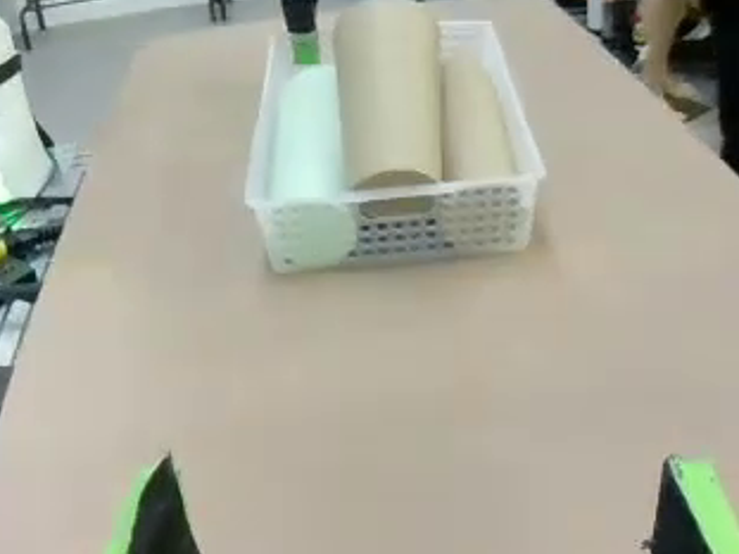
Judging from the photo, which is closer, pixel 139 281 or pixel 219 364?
pixel 219 364

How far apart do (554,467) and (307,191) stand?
0.256 meters

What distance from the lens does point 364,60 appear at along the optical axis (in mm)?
627

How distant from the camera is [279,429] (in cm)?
51.1

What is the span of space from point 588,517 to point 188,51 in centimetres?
87.3

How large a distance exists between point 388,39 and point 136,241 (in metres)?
0.267

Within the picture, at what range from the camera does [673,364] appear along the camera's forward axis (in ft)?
1.716

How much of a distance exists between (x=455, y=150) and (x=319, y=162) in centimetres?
10.4

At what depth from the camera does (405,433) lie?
0.498 metres

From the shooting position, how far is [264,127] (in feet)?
2.219

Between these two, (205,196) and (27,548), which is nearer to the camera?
(27,548)

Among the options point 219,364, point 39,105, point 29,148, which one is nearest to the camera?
point 219,364

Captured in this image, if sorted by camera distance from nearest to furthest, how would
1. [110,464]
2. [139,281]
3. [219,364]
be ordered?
[110,464], [219,364], [139,281]

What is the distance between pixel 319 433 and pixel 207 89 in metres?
0.592

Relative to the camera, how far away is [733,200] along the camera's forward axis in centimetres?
67.6

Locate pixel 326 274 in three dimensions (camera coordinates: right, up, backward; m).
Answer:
(-0.032, 0.002, -0.641)

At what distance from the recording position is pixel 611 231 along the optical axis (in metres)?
0.654

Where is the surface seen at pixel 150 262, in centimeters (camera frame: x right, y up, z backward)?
(-17.5, 1.0, -67.6)

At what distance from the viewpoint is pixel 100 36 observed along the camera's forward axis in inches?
159.22

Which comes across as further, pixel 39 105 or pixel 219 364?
pixel 39 105

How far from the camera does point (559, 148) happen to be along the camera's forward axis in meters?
0.778

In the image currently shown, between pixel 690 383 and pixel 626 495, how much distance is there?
0.334ft

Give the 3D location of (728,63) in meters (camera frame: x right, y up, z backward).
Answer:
(0.970, 0.574, -2.151)
